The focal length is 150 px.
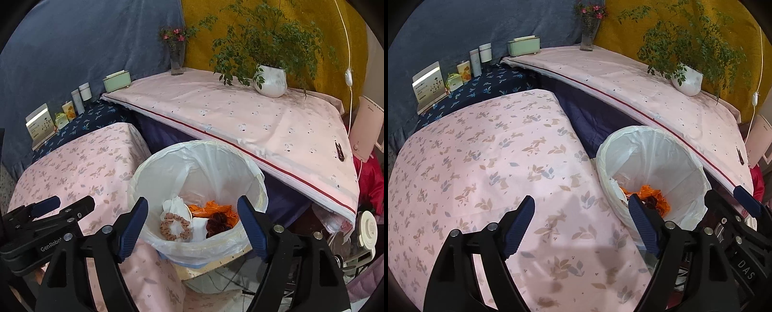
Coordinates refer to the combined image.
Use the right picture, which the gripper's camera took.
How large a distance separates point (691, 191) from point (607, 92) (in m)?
0.348

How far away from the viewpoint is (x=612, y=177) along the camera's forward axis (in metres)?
0.422

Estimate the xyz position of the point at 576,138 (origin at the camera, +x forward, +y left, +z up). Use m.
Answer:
(0.311, 0.009, 0.037)

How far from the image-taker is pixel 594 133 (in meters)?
0.748

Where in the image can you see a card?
[429,84]

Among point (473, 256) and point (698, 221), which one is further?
point (698, 221)

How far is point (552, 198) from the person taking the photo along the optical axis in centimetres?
21.5

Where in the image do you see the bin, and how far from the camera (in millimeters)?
[652,154], 366 millimeters

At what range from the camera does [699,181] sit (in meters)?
0.247

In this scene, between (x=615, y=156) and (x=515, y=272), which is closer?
(x=515, y=272)

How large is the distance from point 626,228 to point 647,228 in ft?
0.432

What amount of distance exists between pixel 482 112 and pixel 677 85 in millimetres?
786

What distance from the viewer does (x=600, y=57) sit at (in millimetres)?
745

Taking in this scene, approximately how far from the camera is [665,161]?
352 millimetres

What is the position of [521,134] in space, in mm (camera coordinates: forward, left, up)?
(299, 127, 46)

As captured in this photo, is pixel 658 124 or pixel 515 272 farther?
pixel 658 124

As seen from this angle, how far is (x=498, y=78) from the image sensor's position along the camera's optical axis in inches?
24.63

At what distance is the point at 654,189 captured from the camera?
1.235 ft

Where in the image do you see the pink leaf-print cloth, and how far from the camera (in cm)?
(484,168), 23.5 cm

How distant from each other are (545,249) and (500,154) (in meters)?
0.193
